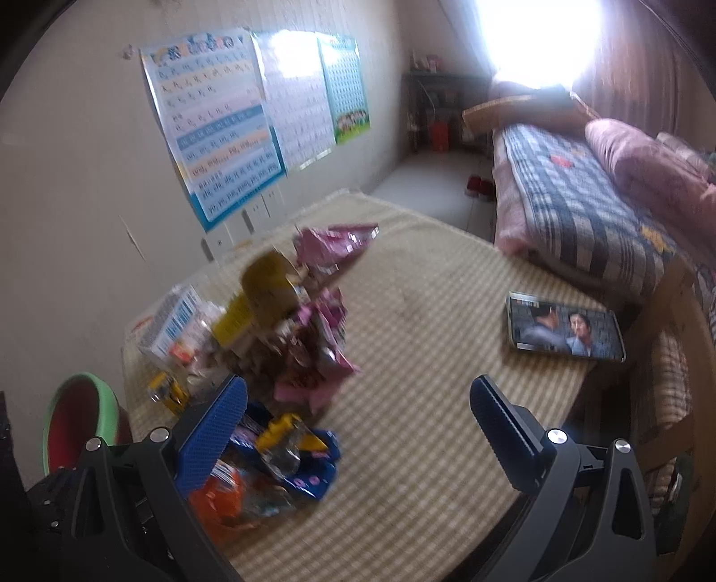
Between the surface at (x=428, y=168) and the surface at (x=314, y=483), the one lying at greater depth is the surface at (x=428, y=168).
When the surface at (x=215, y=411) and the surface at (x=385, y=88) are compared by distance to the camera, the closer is the surface at (x=215, y=411).
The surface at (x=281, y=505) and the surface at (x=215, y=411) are 14.2 cm apart.
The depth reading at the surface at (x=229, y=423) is 8.8 cm.
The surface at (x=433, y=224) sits 41.7 cm from the camera.
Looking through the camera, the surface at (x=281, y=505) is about 16.0 cm away.
